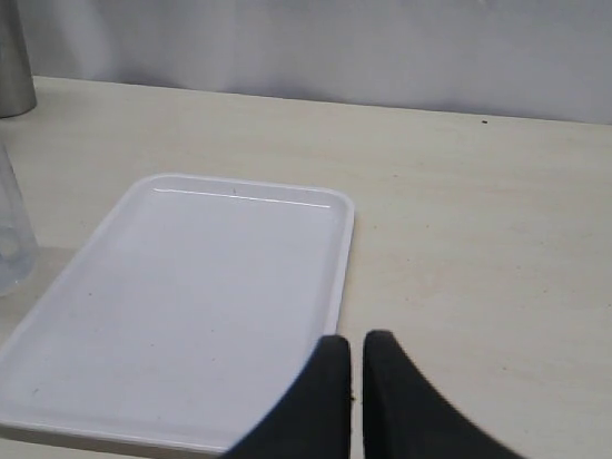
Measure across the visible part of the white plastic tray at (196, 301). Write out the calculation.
Physical size ≈ 20.6 cm
Edge pixels: (47, 293), (334, 330)
Size in pixels = √((334 − 47)² + (330 − 293)²) = 289 px
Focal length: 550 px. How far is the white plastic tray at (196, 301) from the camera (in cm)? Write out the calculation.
Depth = focal length × physical size ÷ size in pixels = 550 × 20.6 ÷ 289 = 39.2 cm
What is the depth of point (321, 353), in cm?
10.3
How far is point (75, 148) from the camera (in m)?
0.578
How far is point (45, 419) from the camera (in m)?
0.317
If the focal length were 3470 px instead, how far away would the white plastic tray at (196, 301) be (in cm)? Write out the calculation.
Depth = focal length × physical size ÷ size in pixels = 3470 × 20.6 ÷ 289 = 247.3 cm
